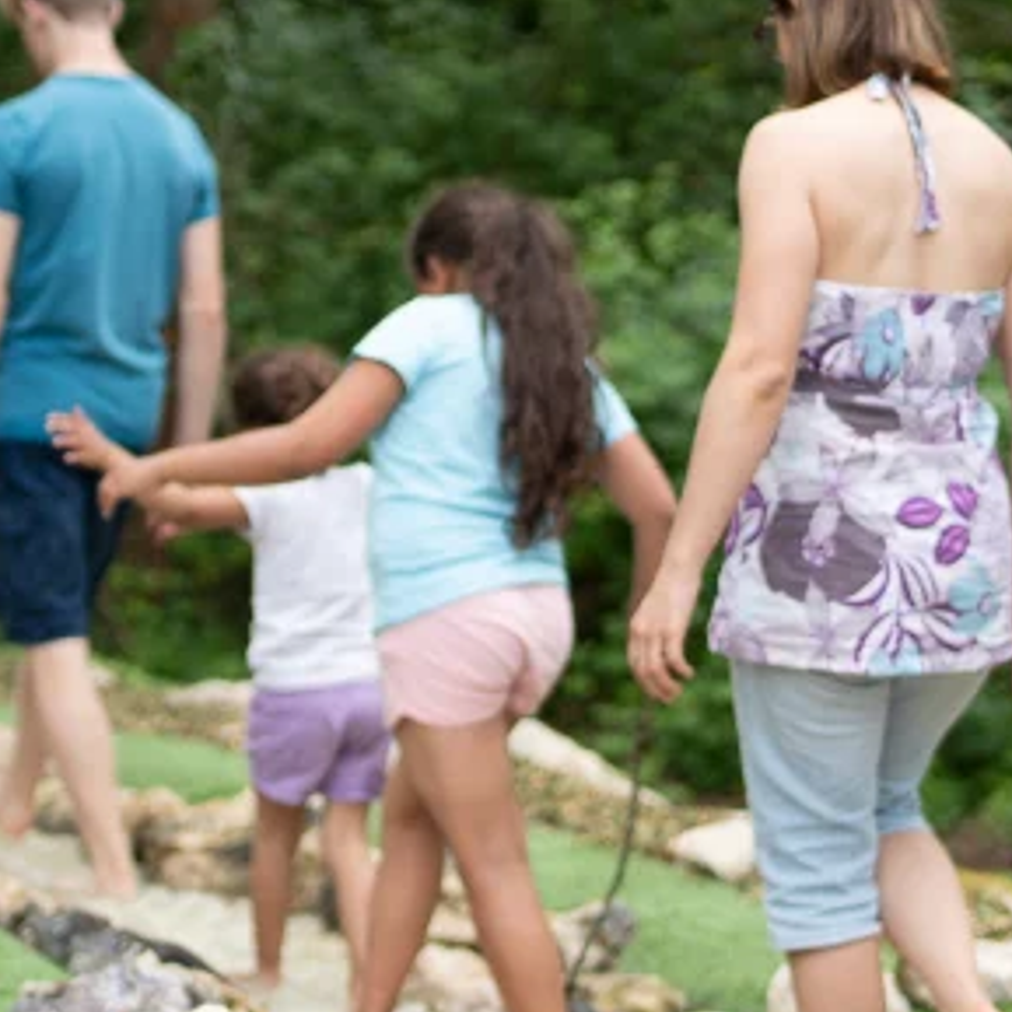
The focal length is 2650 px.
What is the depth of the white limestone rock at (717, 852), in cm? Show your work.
Edge pixels: (667, 848), (756, 848)
True span: about 22.3 cm
Apparent span = 756 - 667 = 89 px
Distance = focal length * true span / apparent span = 2650 * 22.3 / 89 = 664.0 cm
